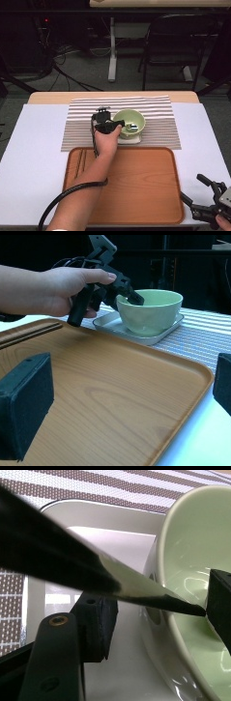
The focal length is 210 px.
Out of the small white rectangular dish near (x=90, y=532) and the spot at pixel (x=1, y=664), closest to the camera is the spot at pixel (x=1, y=664).
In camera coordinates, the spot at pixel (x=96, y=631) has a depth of 7.8 cm.
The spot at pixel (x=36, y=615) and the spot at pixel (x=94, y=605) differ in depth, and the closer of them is the spot at pixel (x=94, y=605).
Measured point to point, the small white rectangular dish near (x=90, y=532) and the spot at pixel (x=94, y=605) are 8.3 cm apart.
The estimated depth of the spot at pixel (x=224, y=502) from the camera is 10.4 cm.
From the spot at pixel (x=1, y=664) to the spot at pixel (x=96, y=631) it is 2.9 cm.
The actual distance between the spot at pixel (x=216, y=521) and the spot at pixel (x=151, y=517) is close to 5.1 cm.
